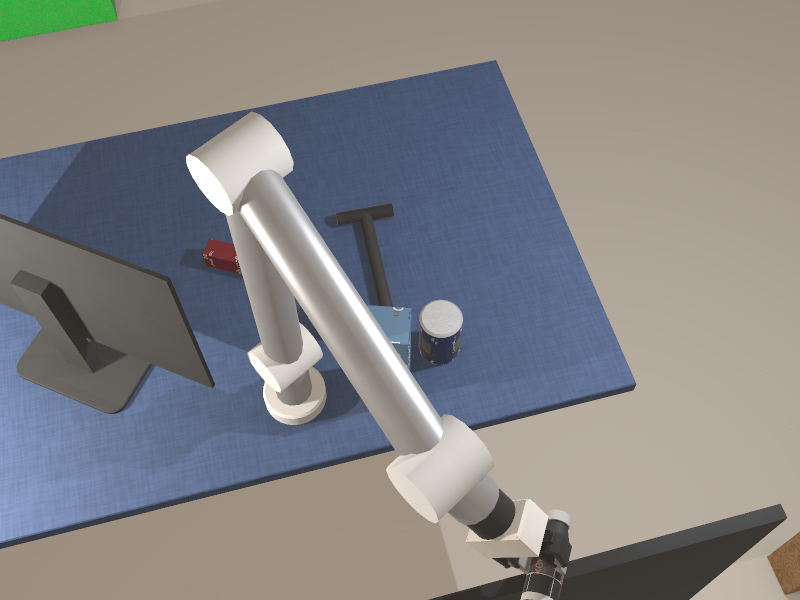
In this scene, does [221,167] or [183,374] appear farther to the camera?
[183,374]

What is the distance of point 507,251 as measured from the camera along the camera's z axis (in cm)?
174.4

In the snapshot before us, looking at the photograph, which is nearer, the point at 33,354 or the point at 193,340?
the point at 193,340

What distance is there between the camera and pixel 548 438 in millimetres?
2540

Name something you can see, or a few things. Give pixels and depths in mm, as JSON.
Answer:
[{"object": "can", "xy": [440, 331], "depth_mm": 1532}]

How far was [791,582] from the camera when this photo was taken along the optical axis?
2267mm

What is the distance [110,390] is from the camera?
1591 mm

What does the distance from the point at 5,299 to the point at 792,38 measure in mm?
2897

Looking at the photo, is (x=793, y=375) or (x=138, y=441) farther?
(x=793, y=375)

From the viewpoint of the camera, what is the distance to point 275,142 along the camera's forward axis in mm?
1005

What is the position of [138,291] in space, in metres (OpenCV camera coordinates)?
(-0.366, -0.012, 1.276)

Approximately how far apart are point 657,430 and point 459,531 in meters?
0.63

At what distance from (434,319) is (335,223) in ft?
1.15

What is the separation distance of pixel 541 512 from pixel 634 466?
152.4 cm

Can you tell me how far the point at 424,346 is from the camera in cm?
158.5

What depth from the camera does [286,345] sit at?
136.1 centimetres

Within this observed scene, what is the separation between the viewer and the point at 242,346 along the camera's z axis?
164.5 centimetres

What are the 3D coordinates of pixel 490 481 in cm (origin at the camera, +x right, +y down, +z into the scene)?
(10.2, 20.4, 102.6)
